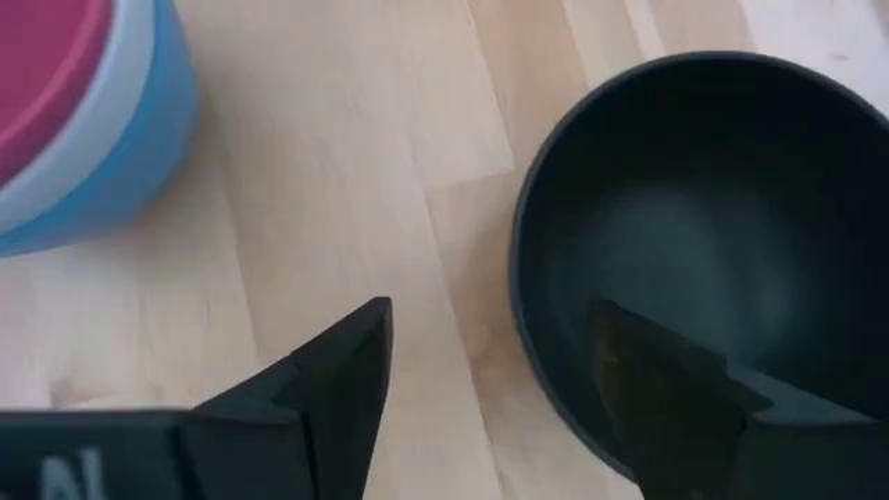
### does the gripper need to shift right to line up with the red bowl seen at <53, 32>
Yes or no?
No.

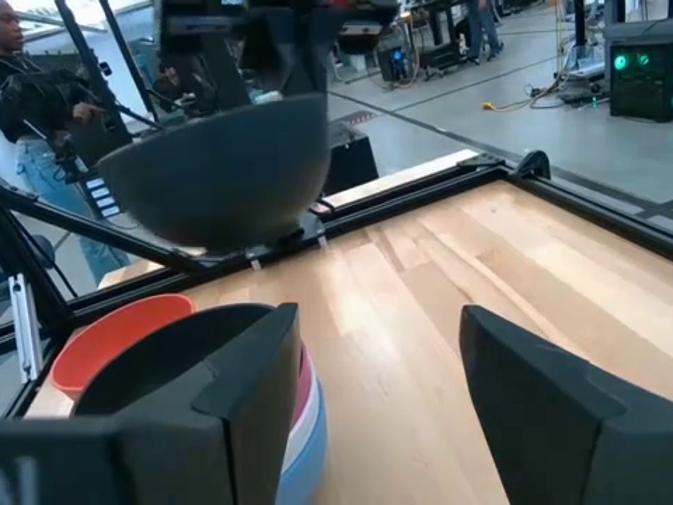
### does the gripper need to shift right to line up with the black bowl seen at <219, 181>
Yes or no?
No.

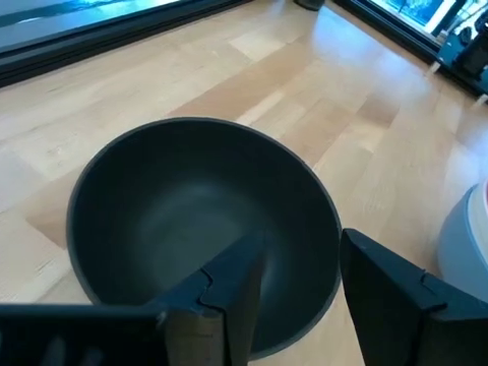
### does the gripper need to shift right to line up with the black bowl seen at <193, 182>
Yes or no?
No.

